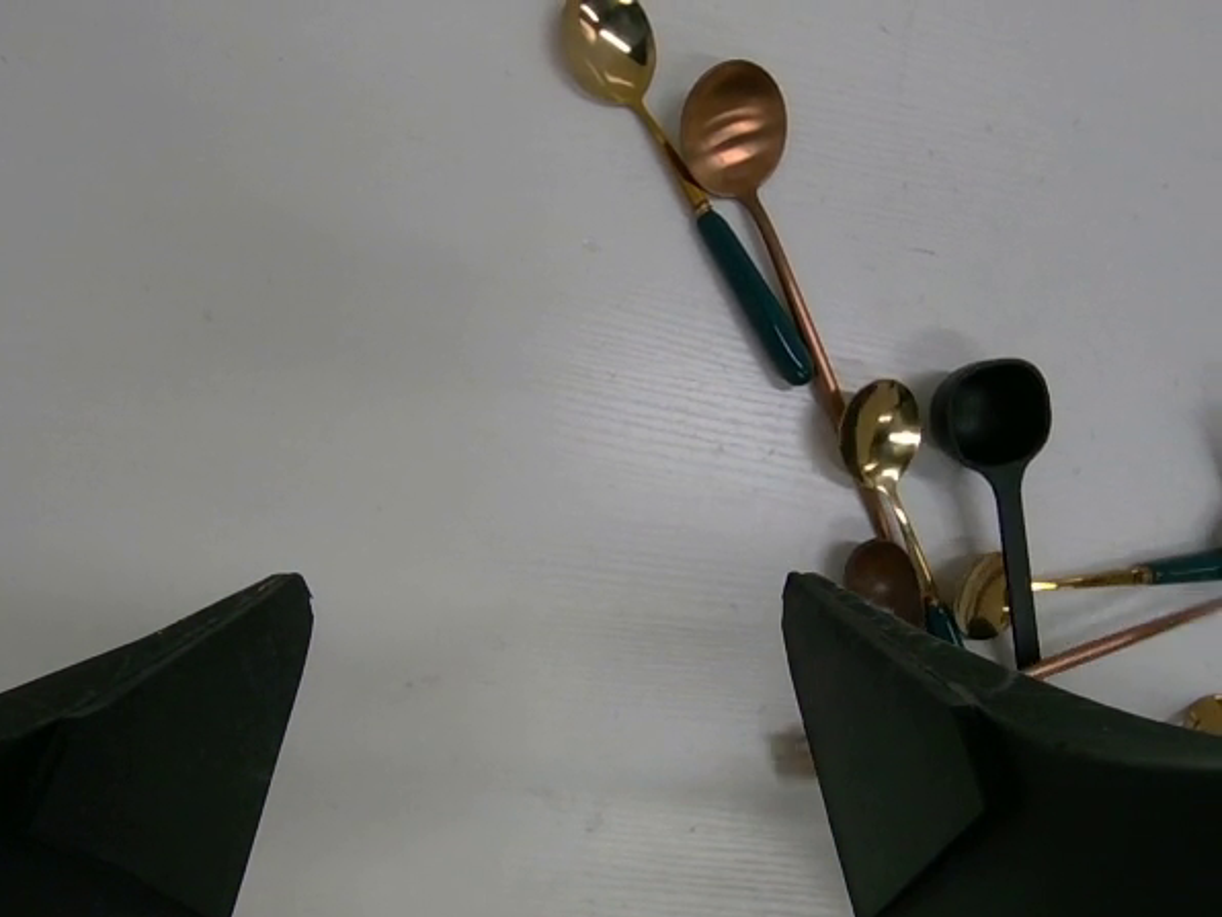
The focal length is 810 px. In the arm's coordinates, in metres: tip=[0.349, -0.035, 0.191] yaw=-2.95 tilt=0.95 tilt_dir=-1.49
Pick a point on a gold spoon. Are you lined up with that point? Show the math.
Gold spoon: pixel (737, 117)
Spot straight below the gripper: (493, 564)
Error right in the picture ≈ 0.095 m
Error up in the picture ≈ 0.177 m
Picture right, in the arm's axes = (cos(yaw), sin(yaw)) = (cos(-2.95), sin(-2.95)) = (-0.982, -0.190)
Picture up, in the arm's axes = (-sin(yaw), cos(yaw)) = (0.190, -0.982)
Move = error right · picture right + error up · picture up = 0.095 · (-0.982, -0.190) + 0.177 · (0.190, -0.982) = (-0.060, -0.192) m
New position = tip + move = (0.349, -0.035) + (-0.060, -0.192) = (0.289, -0.227) m
Length of the move = √((-0.060)² + (-0.192)²) = 0.201 m
Lined up (within 0.02 m)? 0.201 ≥ 0.02, so no
